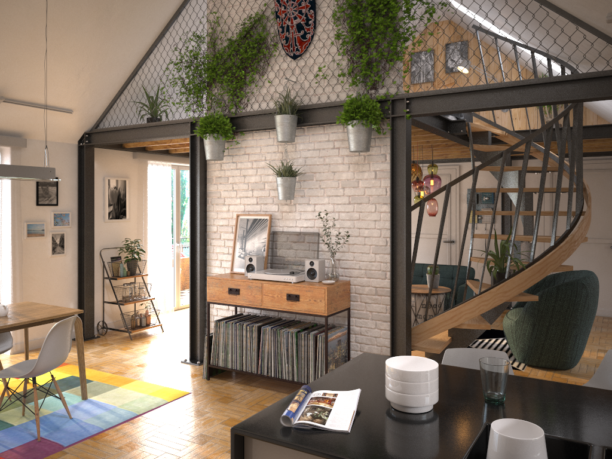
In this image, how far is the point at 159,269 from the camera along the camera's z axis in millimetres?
7537

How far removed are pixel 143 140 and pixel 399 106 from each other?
2984 mm

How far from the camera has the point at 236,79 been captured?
517 cm

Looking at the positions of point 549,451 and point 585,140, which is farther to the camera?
point 585,140

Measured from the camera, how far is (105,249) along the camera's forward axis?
268 inches

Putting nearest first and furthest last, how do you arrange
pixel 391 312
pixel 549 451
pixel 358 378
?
pixel 549 451 < pixel 358 378 < pixel 391 312

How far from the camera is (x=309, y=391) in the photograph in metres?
1.91

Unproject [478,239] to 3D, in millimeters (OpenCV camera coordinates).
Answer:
(2837, 542, 8714)

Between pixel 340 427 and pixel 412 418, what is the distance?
0.26 metres

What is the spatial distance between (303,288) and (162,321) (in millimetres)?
3781

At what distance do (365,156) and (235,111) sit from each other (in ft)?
4.87

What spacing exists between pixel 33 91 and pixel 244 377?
11.8 feet

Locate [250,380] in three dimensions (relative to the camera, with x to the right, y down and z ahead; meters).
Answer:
(-0.51, 1.61, 4.91)

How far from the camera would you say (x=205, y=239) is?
18.1 feet

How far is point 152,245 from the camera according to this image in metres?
7.46

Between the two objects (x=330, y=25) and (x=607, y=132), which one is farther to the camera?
(x=607, y=132)

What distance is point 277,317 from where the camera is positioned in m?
4.96

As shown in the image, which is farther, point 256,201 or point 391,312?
point 256,201

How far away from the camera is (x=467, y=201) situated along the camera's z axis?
8.75m

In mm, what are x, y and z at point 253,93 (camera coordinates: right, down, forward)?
(-511, -1109, 5174)

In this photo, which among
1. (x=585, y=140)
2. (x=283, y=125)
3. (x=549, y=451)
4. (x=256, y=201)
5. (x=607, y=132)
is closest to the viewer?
(x=549, y=451)

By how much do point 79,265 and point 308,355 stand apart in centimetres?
350

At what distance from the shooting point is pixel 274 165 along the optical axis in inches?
200
